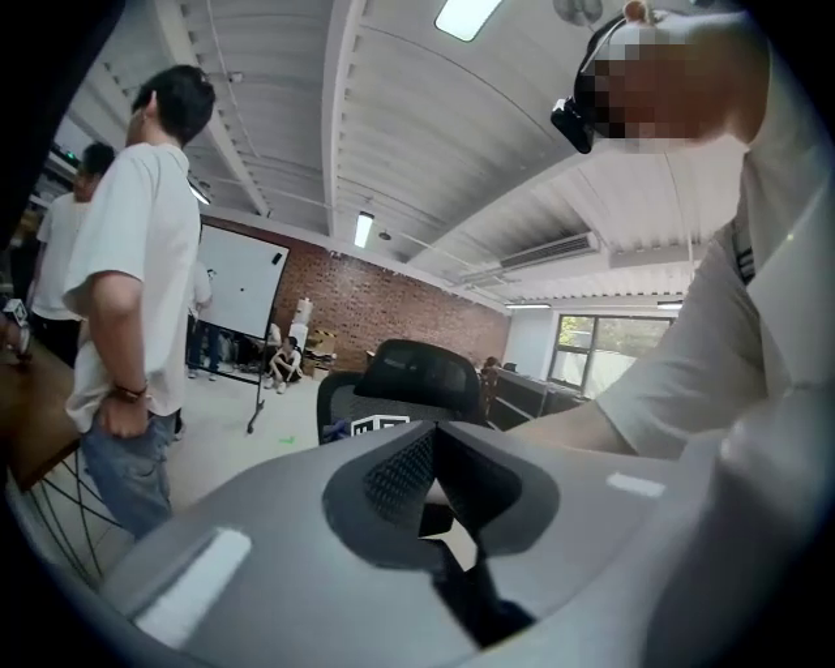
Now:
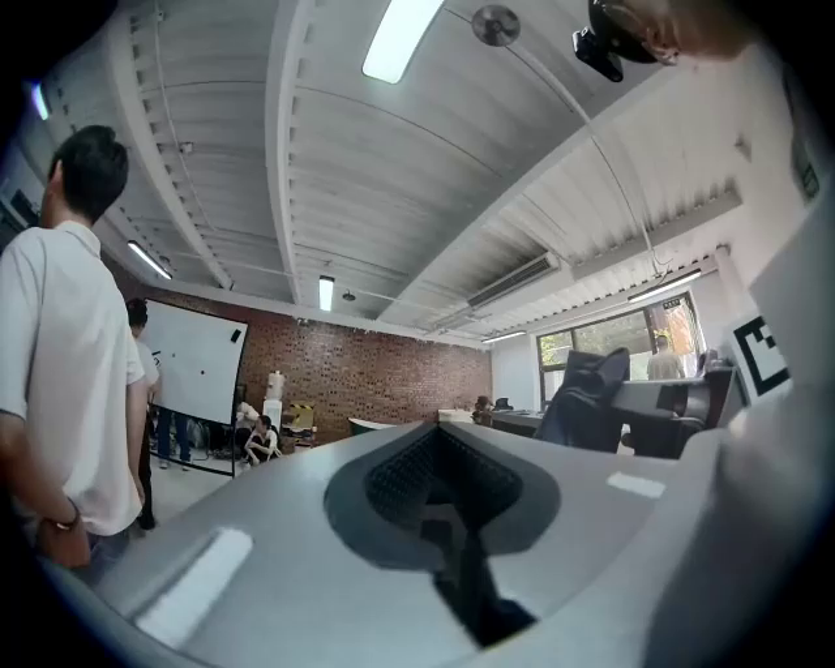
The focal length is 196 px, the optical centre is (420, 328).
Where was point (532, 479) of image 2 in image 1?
on the gripper
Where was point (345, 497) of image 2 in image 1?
on the gripper
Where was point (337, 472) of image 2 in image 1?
on the gripper
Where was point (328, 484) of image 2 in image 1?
on the gripper
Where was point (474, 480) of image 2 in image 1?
on the gripper
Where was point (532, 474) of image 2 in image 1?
on the gripper
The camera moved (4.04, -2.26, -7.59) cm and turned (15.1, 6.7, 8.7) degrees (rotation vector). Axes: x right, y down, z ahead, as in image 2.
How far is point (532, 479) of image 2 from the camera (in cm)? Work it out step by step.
Same point in image 1: it moves with the camera, so can't triangulate
Estimated depth ≈ 5.2 cm
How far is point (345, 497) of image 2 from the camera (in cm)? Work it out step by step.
Same point in image 1: it moves with the camera, so can't triangulate
Estimated depth ≈ 4.8 cm
